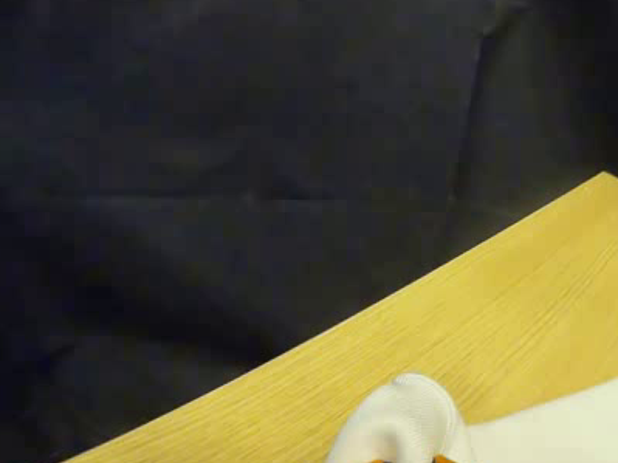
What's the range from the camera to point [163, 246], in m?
0.696
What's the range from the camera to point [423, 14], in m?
0.576
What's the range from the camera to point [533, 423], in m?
0.203
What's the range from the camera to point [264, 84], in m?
0.596
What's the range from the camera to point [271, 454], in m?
0.201
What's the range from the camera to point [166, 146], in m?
0.616
